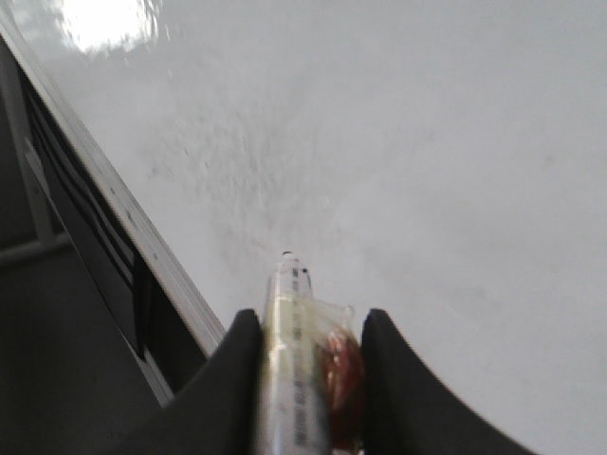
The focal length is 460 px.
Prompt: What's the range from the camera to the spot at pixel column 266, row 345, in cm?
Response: about 10.4 cm

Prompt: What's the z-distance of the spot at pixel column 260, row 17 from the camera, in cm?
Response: about 34.4 cm

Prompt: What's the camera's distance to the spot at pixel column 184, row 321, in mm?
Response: about 309 mm

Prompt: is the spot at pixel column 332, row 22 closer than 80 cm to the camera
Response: yes

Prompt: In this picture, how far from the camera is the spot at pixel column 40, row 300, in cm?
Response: about 117.3 cm

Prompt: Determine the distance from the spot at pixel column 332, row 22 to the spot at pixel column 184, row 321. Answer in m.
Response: about 0.223 m

